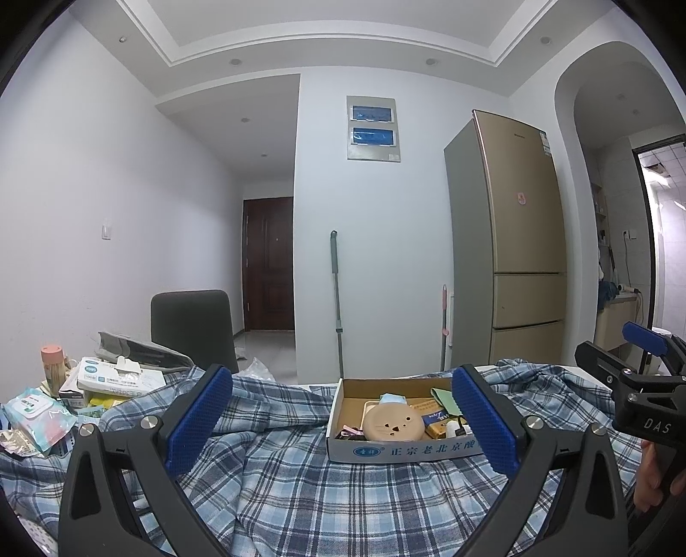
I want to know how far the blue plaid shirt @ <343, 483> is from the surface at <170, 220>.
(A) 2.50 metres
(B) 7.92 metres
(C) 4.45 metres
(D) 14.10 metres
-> A
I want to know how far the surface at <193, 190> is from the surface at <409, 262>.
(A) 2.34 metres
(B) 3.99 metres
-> A
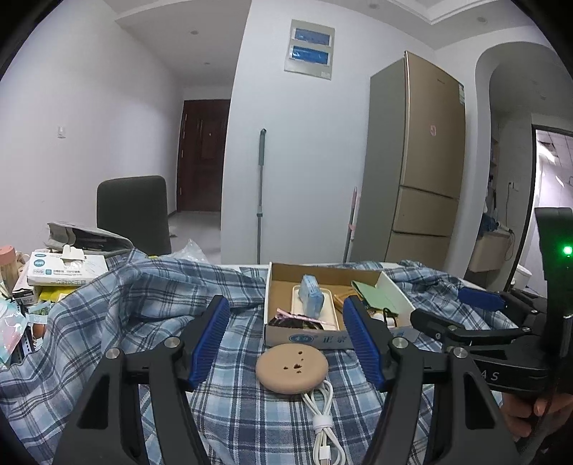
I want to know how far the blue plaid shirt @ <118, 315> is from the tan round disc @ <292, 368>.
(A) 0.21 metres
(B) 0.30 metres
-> A
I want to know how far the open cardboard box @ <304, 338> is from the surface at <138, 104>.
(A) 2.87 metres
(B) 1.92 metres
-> A
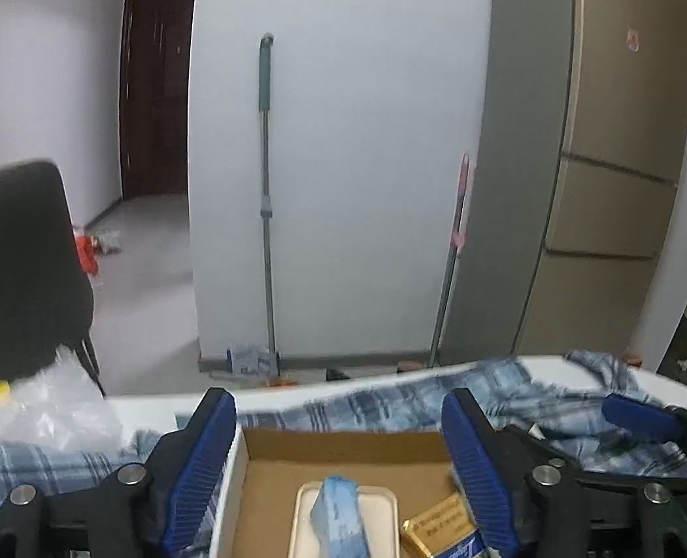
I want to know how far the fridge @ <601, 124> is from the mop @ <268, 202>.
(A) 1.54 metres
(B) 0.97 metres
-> B
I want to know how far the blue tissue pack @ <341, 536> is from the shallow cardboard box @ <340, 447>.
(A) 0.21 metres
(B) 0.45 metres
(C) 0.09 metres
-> C
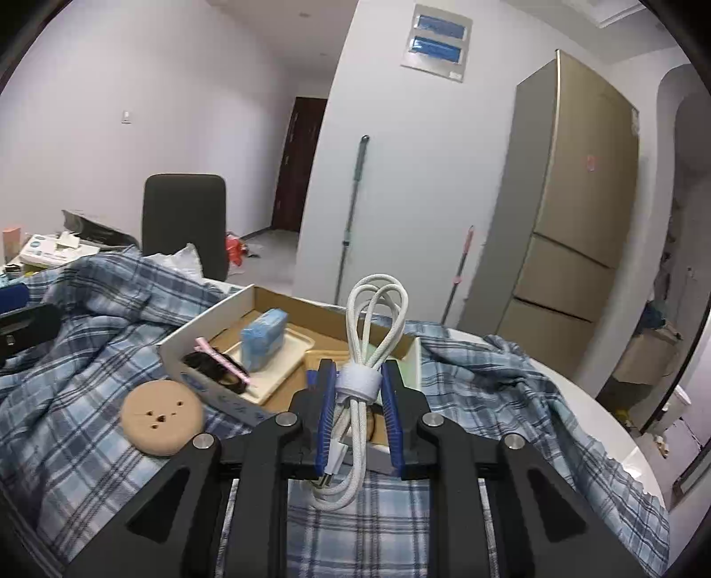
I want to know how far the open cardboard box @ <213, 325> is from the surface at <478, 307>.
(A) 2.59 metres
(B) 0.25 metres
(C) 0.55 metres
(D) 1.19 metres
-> D
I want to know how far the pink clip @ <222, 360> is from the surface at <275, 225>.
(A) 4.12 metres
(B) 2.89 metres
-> A
